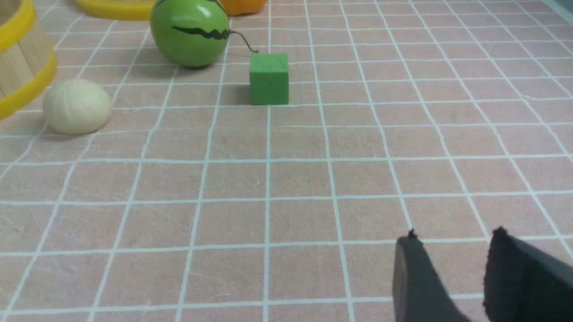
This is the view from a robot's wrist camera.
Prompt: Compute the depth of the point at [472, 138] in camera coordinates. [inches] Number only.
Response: 13.2

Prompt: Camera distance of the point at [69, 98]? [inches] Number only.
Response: 13.0

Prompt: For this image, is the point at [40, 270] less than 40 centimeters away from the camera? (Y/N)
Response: Y

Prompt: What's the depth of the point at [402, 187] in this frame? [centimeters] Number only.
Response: 29.8

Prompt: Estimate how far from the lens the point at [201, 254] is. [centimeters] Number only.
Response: 25.9

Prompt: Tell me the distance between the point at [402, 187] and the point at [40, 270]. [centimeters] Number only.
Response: 24.7

